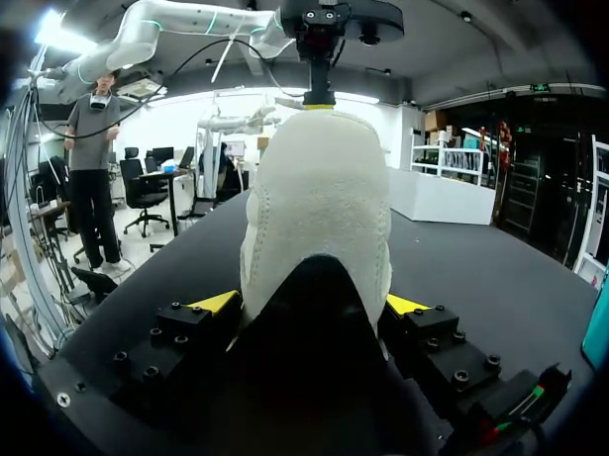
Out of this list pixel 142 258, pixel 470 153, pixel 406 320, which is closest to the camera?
pixel 406 320

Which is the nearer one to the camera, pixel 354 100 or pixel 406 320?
pixel 406 320

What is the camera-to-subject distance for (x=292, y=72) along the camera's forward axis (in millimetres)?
3747

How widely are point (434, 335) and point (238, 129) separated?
192.5cm

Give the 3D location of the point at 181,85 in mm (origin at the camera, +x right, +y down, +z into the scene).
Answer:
(-3018, -3424, 3548)

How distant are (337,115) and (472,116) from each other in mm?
5312

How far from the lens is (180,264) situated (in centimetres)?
18.7

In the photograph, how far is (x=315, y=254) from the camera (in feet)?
0.220

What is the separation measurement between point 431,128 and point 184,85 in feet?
19.597

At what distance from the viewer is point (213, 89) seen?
372.8 cm

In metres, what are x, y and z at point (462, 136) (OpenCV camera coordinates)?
(3.283, -1.873, 3.116)

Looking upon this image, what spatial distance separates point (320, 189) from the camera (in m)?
0.066

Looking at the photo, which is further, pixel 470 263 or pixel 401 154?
pixel 401 154

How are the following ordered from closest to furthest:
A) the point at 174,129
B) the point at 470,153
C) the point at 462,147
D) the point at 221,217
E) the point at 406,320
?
1. the point at 406,320
2. the point at 221,217
3. the point at 470,153
4. the point at 462,147
5. the point at 174,129

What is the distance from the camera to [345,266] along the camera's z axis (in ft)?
0.219

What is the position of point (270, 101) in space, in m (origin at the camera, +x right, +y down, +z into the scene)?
(-0.246, -0.902, 1.288)

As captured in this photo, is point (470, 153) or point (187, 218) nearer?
point (187, 218)

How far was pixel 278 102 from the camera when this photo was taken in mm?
1343

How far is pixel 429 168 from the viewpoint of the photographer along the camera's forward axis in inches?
160.99

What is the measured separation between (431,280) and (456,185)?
322 millimetres

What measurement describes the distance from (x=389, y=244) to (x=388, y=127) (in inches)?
198.31

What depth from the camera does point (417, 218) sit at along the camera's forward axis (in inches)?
15.61

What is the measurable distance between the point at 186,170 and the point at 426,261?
7.200ft
